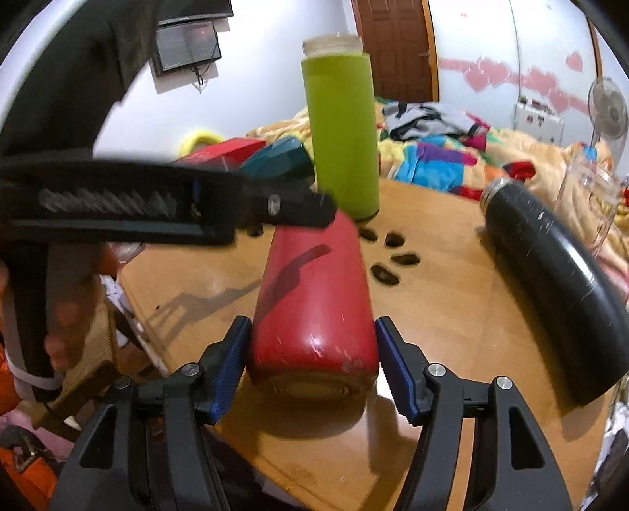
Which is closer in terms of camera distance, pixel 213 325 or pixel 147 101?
pixel 213 325

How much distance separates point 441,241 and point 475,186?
299 millimetres

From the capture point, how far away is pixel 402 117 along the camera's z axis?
672mm

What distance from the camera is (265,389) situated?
9.8 centimetres

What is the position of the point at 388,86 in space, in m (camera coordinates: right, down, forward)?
(0.827, -1.873, 2.175)

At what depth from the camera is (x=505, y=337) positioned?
12.5cm

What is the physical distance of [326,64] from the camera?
0.505ft

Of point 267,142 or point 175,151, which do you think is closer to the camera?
point 267,142

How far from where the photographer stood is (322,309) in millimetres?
96

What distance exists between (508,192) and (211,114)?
1524 mm

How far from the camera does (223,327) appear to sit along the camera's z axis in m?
0.17

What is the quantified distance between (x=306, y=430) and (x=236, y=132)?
1.64m

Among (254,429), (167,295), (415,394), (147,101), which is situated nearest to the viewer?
(415,394)

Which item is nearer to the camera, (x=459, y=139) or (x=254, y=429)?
(x=254, y=429)

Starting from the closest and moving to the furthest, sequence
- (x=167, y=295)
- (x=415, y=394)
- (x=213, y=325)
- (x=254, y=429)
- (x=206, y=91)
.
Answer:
(x=415, y=394), (x=254, y=429), (x=213, y=325), (x=167, y=295), (x=206, y=91)

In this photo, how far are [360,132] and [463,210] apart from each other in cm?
15.4

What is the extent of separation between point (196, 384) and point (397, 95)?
294.7 centimetres

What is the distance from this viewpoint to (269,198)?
82 millimetres

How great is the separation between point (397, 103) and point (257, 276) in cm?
83.2

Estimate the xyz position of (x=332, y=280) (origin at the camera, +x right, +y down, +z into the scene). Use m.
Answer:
(0.008, 0.011, 0.109)

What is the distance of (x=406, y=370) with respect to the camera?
0.07 m

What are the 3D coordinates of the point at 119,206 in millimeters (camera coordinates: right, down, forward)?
(-42, -11, 40)

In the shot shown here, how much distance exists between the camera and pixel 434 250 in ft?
0.67
